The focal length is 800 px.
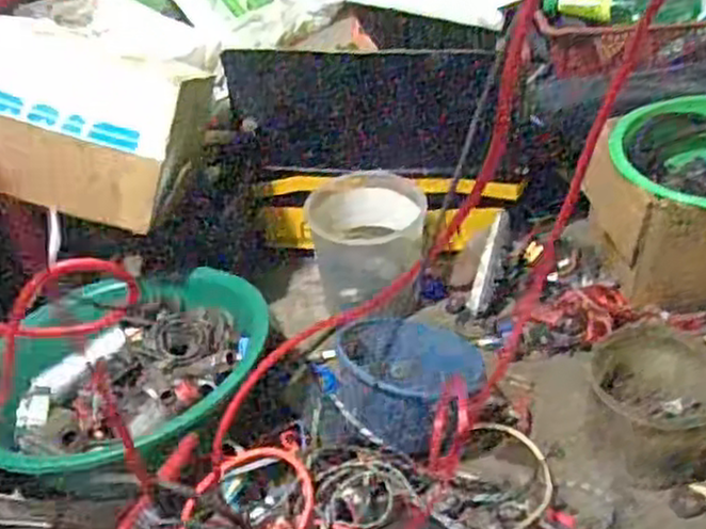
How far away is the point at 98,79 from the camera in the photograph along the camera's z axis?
3.001 feet

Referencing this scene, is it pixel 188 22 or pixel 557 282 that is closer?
pixel 557 282

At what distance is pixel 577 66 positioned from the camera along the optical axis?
117.7cm

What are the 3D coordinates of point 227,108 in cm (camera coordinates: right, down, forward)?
(-17.7, -22.0, 113.9)

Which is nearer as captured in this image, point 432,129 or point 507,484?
point 507,484

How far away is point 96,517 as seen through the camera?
831 mm

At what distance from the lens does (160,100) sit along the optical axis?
91.1cm

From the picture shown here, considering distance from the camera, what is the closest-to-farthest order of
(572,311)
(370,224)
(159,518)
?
(159,518), (572,311), (370,224)

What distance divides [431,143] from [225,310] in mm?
395

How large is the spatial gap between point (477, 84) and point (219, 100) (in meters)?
0.363

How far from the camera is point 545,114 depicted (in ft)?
3.723

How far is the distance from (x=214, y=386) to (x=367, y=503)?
0.203 meters

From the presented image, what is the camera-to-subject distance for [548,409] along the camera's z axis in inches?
38.22

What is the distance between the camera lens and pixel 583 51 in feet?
3.825

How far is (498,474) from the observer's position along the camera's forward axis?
91.3cm

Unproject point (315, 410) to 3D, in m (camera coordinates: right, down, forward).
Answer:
(-0.045, 0.172, 0.938)

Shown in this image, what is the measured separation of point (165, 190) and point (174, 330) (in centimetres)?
17.0

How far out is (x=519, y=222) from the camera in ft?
3.723

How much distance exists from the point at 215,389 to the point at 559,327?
47.3cm

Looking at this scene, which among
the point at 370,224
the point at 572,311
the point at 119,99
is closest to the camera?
the point at 119,99

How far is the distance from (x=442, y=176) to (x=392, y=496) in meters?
0.497

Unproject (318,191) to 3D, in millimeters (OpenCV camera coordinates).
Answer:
(-50, -105, 1152)

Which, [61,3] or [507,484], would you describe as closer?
[507,484]
